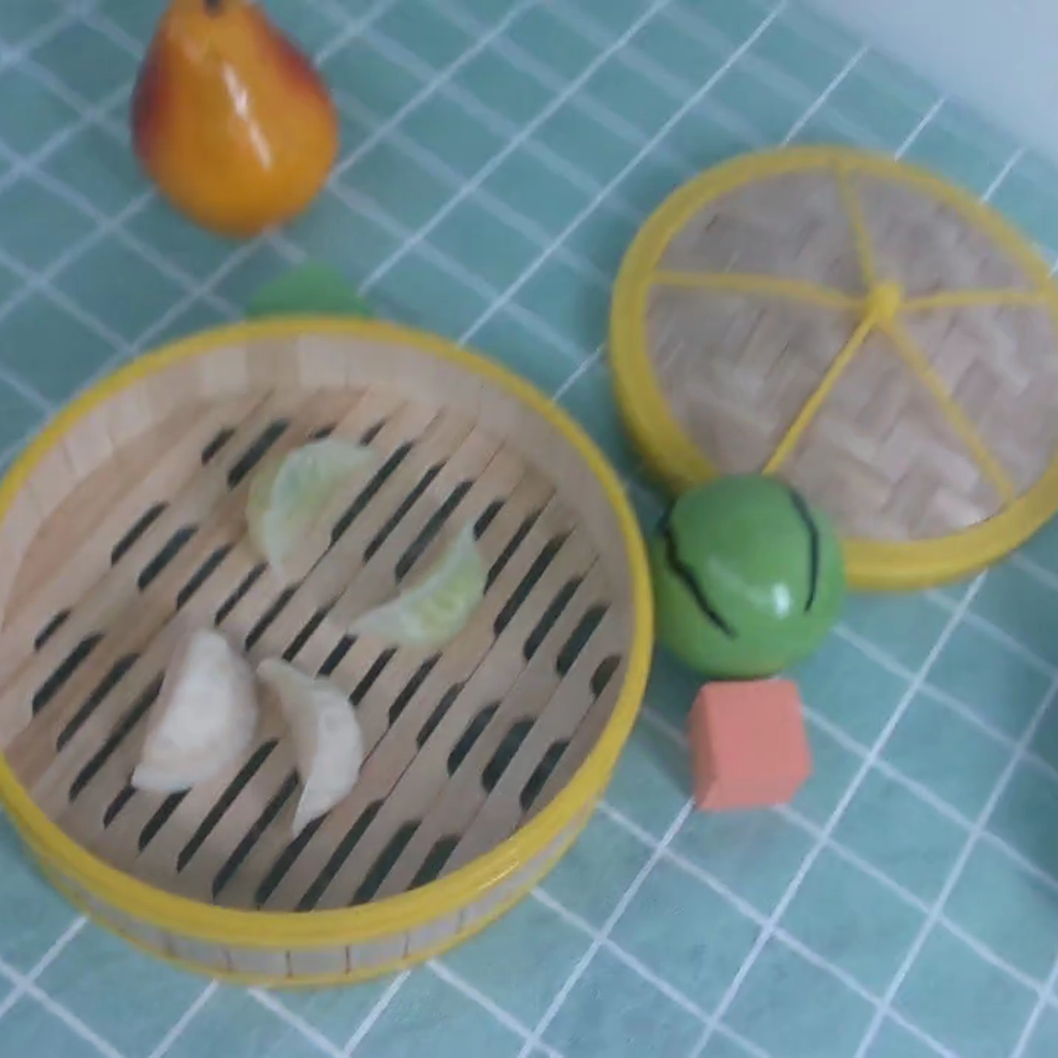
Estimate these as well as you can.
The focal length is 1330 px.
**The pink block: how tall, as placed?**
Roughly 3.3 cm

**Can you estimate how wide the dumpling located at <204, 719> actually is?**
Roughly 3.0 cm

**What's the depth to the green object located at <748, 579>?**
Roughly 45.1 cm

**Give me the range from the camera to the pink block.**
Roughly 46.7 cm

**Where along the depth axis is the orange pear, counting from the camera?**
Roughly 49.0 cm

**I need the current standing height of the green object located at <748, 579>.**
Roughly 7.6 cm

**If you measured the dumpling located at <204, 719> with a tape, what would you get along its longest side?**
Roughly 4.9 cm

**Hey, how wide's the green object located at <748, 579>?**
Roughly 6.7 cm

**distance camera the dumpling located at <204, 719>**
Roughly 42.2 cm

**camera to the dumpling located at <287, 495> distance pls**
Roughly 45.4 cm

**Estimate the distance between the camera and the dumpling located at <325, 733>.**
Roughly 42.9 cm

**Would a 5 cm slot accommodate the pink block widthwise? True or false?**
True

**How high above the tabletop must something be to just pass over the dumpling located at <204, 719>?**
Roughly 5.1 cm

